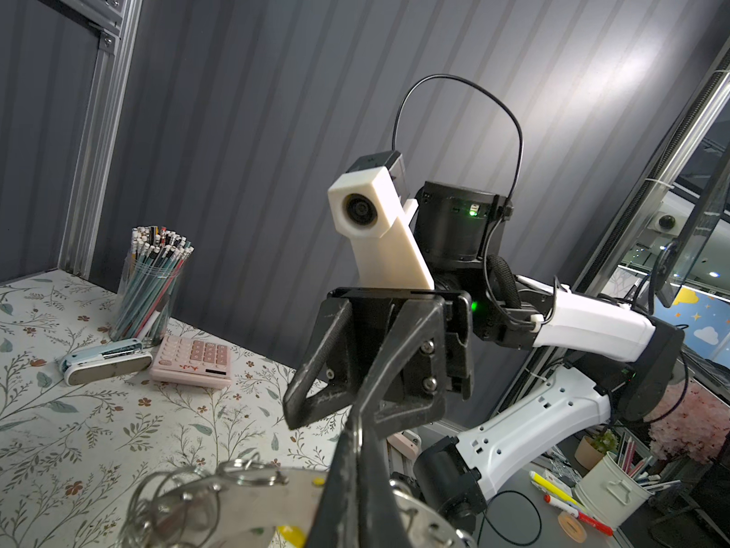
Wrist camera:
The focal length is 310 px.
The camera sees pixel (173, 401) at a depth of 46.3 centimetres.
Comparing pixel (503, 451) and pixel (85, 239), the smaller distance from the camera belongs to pixel (503, 451).
A straight line from pixel (173, 401) to pixel (294, 461) would be 20.6 centimetres long.
Looking through the camera, pixel (457, 128) is about 59.6 centimetres away.
The Euclidean distance from pixel (61, 366) to pixel (675, 177) measures 106.8 centimetres.
The range from the camera to pixel (294, 461) is 46.9 centimetres.
When pixel (61, 366) and pixel (675, 177) are compared by camera distance, the farther is pixel (675, 177).
